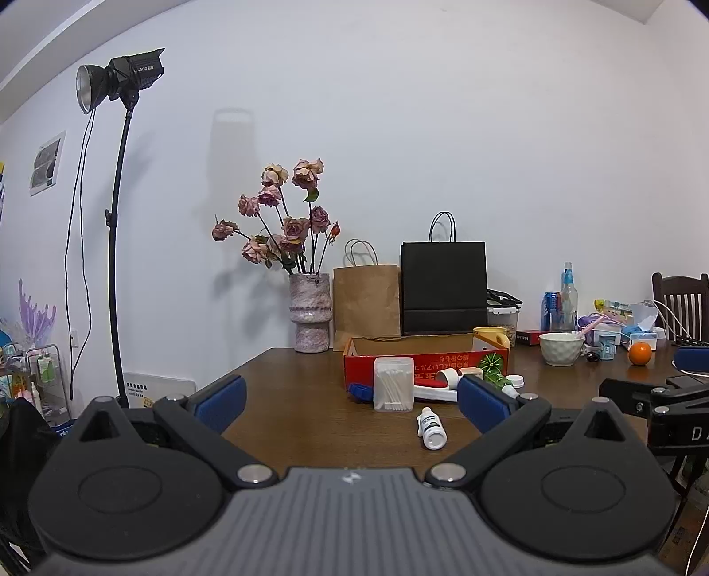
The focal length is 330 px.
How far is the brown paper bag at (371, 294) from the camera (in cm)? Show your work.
Physical size ≈ 20.9 cm
Edges: (332, 295), (398, 294)
Size in pixels = sqrt((398 - 332)^2 + (295 - 294)^2) = 66 px
Distance = focal length * physical size / size in pixels = 330 * 20.9 / 66 = 104.5 cm
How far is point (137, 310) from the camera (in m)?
1.174
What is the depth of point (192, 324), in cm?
114.9
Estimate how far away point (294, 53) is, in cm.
107.0
